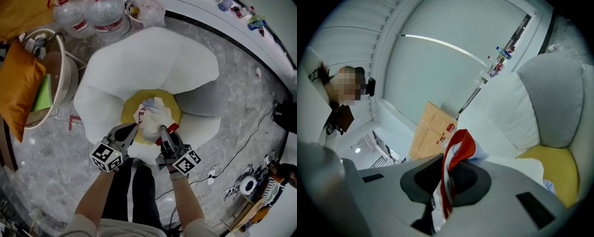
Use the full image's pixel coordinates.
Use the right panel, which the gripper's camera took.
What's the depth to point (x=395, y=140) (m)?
2.160 metres
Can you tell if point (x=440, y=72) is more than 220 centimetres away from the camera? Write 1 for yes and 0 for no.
0
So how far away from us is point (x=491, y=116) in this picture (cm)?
29.9 centimetres
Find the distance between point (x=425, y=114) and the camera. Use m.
1.185 metres
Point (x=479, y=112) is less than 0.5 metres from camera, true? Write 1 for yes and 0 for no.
1
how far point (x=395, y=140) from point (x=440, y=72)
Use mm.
2626 millimetres
